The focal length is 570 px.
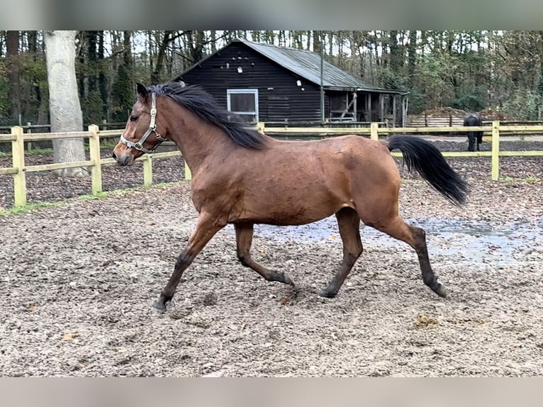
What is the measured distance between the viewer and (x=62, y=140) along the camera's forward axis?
1177 cm

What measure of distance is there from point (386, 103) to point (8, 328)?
1201 inches

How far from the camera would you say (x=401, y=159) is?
1445 cm

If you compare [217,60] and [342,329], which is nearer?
[342,329]

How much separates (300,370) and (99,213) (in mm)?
6028

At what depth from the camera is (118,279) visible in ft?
16.4

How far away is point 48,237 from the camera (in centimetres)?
664

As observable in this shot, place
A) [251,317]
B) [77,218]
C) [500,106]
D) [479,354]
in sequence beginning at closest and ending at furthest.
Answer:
[479,354] < [251,317] < [77,218] < [500,106]

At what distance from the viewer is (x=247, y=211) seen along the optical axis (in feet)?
14.2

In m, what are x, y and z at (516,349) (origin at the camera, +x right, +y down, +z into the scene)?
(1.43, 0.85, 3.32)

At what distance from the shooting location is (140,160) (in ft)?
47.7

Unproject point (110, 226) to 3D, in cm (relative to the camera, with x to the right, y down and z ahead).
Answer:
(-208, 30, 736)

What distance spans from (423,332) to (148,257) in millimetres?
3118

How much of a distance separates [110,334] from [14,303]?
1135mm

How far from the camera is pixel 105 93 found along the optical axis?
2661cm

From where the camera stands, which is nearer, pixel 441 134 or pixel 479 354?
pixel 479 354

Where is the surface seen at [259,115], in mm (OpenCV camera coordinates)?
(-527, -3719, 24172)

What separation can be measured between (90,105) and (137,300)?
21538 millimetres

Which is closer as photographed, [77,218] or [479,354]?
[479,354]

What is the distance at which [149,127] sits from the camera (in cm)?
430

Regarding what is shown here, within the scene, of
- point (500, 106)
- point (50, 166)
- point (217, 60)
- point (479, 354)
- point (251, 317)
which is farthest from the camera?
point (500, 106)

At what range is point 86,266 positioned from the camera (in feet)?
17.7

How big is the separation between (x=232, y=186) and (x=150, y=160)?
7.58 meters
